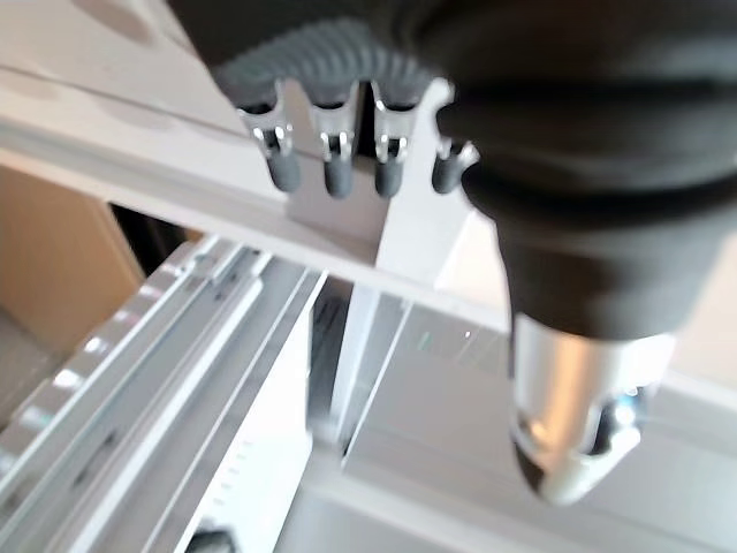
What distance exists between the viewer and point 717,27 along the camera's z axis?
36 mm

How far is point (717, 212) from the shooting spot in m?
0.047

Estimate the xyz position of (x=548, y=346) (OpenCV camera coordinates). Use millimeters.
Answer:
(32, 9, 66)

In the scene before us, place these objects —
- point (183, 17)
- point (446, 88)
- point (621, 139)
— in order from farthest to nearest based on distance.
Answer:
point (446, 88) > point (183, 17) > point (621, 139)

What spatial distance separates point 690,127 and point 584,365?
0.039 metres

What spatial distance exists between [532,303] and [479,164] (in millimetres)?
26

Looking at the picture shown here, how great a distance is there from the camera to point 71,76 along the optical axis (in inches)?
8.16

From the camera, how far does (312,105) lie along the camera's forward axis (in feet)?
0.405

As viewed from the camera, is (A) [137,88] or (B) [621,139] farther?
(A) [137,88]

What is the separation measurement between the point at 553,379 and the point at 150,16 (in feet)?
0.771

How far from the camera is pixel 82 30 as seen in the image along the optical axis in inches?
7.45

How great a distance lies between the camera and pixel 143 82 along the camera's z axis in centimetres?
20.2

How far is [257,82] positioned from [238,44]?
0.015 m

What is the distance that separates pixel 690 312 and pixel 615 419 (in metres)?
0.024

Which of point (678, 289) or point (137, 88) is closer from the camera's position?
point (678, 289)

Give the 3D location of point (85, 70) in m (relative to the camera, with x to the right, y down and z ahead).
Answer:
(-0.165, -0.129, 0.204)

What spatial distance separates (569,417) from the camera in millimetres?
71

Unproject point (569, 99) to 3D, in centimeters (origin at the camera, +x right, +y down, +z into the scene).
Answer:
(2.4, -2.4, 4.4)

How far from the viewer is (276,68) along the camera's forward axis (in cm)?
7.2

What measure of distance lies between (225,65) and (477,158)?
0.177 feet

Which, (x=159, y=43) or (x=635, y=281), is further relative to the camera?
(x=159, y=43)

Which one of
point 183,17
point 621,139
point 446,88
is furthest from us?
point 446,88

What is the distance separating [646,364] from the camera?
0.062 m
